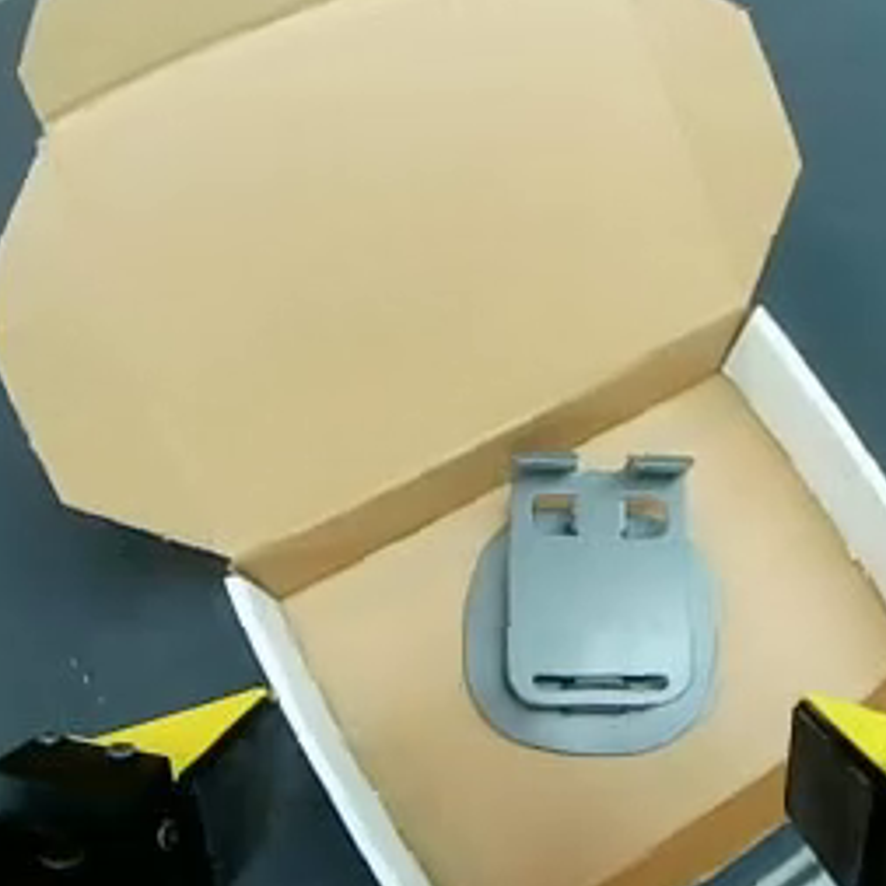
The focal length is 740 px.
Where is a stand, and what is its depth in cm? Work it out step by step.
Location: (597, 621)
Edges: (590, 467), (590, 754)
Span in pixels = 754 − 467 = 287 px
Physical span ≈ 9.3 cm
Distance from the camera = focal length × physical span / span in pixels = 740 × 9.3 / 287 = 24.0 cm
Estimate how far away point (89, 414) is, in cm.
18.2
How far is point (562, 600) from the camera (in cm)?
22.3
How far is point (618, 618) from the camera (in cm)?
22.1
